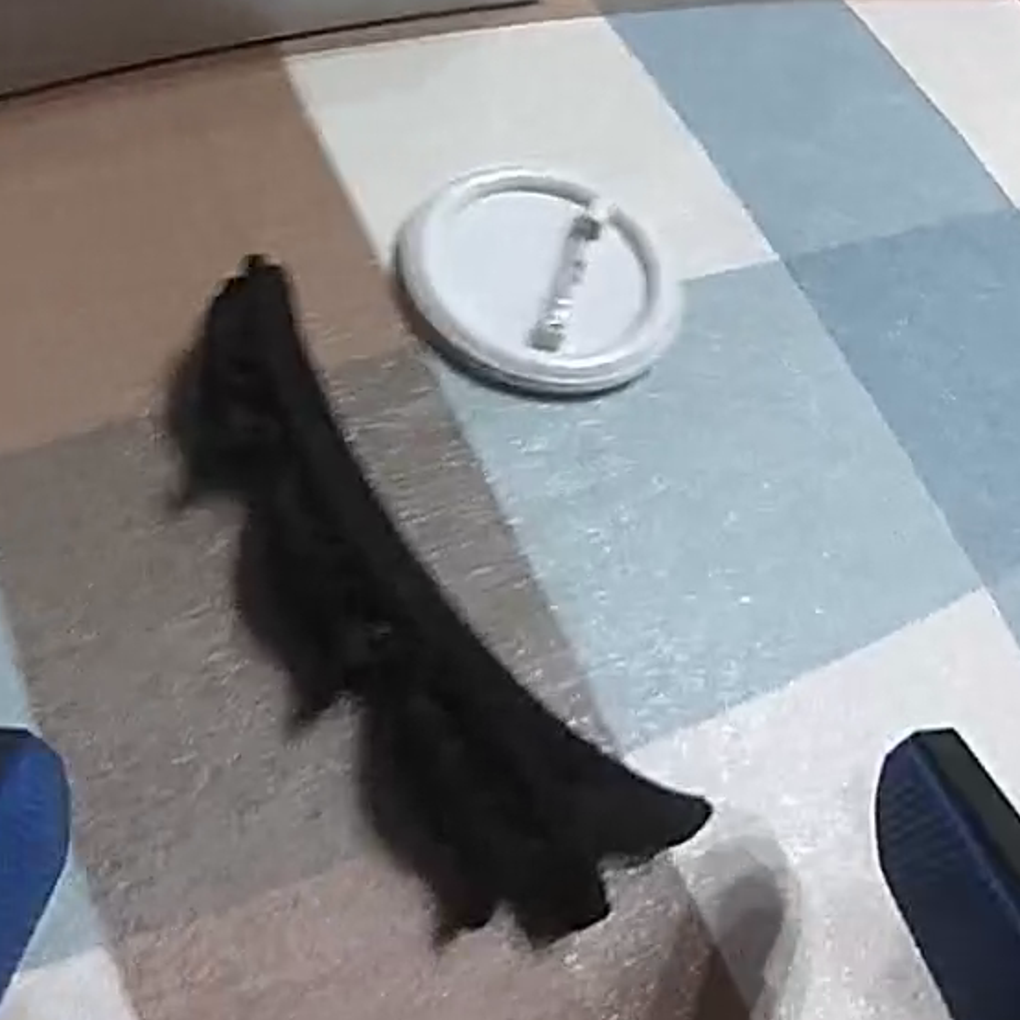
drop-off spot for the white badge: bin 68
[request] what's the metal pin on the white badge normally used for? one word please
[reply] fastening
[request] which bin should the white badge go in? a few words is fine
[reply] bin 68
[request] 2 cm: is the white round dish at (540,284) wider than that? Write 1 for yes and 0 for no.
[reply] 1
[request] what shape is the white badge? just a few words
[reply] round, like a disc
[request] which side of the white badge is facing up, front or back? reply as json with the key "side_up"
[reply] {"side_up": "back"}
